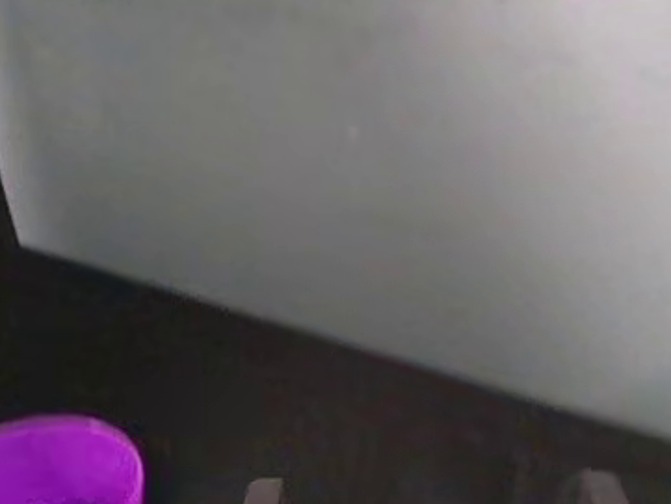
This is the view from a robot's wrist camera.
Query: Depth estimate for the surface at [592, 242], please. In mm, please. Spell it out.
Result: Six hundred sixty millimetres
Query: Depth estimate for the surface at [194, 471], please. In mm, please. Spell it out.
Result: Three hundred fifty-four millimetres
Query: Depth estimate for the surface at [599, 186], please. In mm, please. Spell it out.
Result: Six hundred thirty-eight millimetres
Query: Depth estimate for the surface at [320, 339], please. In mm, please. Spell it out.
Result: Four hundred forty-seven millimetres
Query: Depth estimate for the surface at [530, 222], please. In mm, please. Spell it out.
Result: Six hundred eighty millimetres
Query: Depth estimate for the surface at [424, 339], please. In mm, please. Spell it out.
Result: Seven hundred eighty-six millimetres
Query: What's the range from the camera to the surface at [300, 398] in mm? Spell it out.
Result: Four hundred millimetres
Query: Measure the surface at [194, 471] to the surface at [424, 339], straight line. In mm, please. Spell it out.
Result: Four hundred sixty-two millimetres
